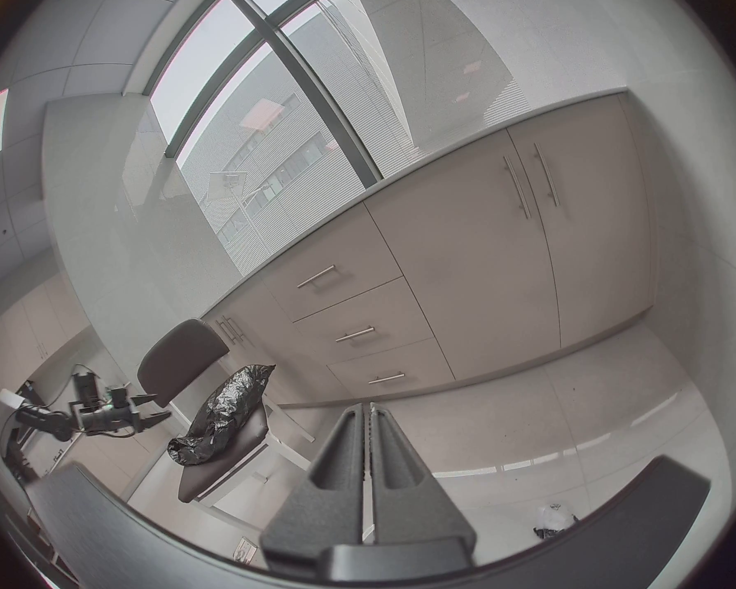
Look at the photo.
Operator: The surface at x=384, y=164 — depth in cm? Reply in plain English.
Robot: Somewhere near 81 centimetres.
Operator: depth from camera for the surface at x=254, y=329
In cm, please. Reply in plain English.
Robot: It's roughly 84 centimetres from the lens.
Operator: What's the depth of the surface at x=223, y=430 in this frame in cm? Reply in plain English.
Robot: It's 43 centimetres away.
